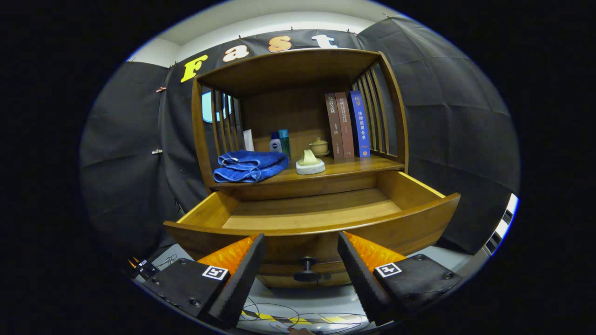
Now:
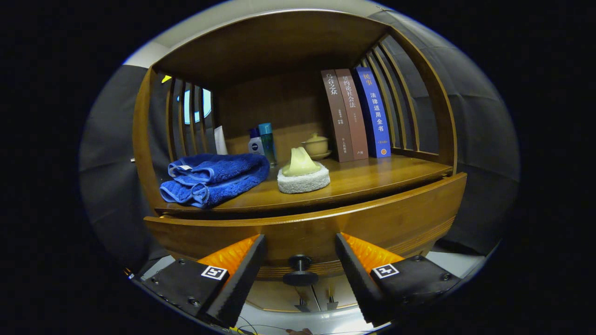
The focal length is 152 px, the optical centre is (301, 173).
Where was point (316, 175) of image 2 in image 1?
[317, 165]
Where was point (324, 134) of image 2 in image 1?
[325, 138]
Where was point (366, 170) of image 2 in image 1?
[352, 164]
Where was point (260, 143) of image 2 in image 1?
[279, 143]
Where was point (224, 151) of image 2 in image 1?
[252, 148]
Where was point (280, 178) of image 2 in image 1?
[298, 167]
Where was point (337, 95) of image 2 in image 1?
[334, 113]
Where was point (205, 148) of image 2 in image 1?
[237, 145]
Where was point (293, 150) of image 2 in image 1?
[305, 151]
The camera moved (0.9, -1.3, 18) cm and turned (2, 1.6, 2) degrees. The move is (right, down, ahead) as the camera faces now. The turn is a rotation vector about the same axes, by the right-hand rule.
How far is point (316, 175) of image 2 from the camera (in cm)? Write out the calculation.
In image 1: (317, 165)
Lens distortion: small
Corrected for the turn = (317, 165) rotated by (-2, -1.6, -2) degrees = (313, 170)
Shift in y = 170 - 175 = -5 px, too small to triangulate
Depth ≈ 19.0 cm
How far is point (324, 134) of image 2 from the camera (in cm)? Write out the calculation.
In image 1: (325, 138)
Lens distortion: too large to triangulate
Depth ≈ 48.4 cm
